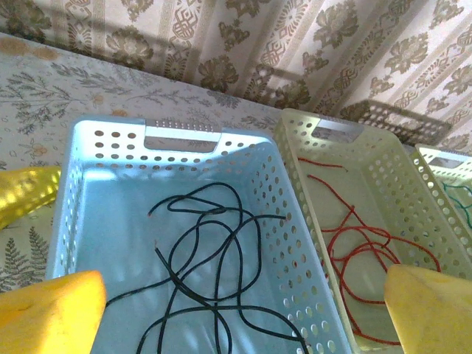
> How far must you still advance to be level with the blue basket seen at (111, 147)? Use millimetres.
203 mm.
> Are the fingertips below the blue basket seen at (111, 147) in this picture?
Yes.
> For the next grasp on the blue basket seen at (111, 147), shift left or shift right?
Left.
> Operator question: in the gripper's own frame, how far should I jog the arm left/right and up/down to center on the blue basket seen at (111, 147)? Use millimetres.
Left: 130 mm / down: 27 mm.
